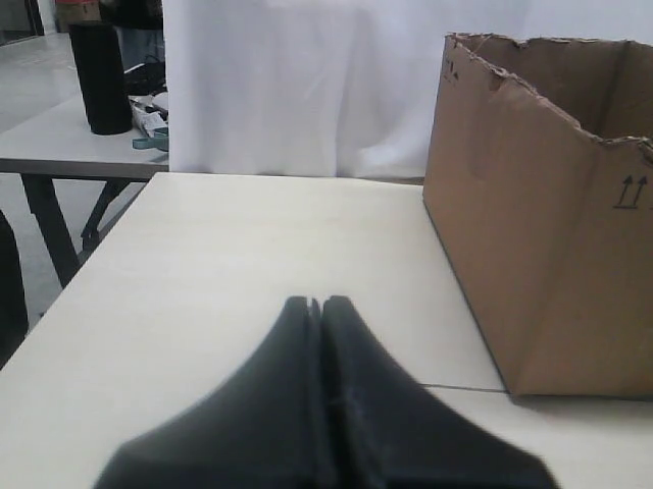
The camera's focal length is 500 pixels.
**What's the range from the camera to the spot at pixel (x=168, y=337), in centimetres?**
About 41.5 centimetres.

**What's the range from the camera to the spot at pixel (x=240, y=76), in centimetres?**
About 65.1 centimetres.

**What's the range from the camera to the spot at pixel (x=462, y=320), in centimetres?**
About 42.6 centimetres.

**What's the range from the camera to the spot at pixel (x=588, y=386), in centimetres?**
About 33.9 centimetres.

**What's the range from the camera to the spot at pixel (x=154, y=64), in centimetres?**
About 123.9 centimetres.

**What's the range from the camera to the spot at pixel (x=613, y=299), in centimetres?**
About 29.4 centimetres.

